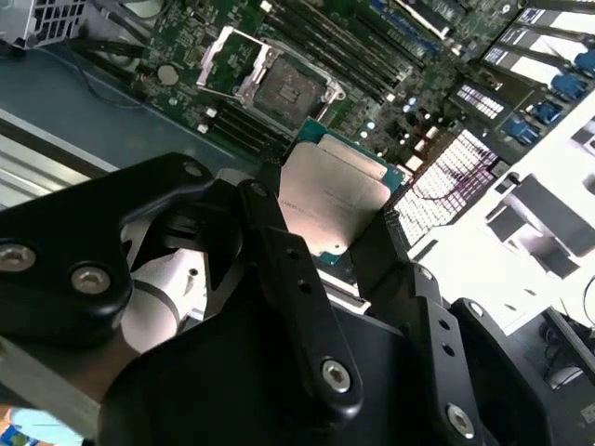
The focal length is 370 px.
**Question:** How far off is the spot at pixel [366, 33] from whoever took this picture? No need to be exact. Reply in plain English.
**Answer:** In this image, the depth of the spot at pixel [366, 33] is roughly 36 centimetres.

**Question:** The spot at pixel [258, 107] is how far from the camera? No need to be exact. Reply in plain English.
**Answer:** The depth of the spot at pixel [258, 107] is 39 centimetres.

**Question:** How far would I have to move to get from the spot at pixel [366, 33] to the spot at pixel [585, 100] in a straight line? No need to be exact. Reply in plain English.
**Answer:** The distance from the spot at pixel [366, 33] to the spot at pixel [585, 100] is 20 centimetres.

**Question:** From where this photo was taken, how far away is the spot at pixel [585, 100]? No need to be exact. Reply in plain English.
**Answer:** The spot at pixel [585, 100] appears at a camera distance of 25 centimetres.

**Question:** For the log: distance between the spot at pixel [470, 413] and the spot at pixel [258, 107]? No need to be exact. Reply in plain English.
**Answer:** The spot at pixel [470, 413] and the spot at pixel [258, 107] are 37 centimetres apart.

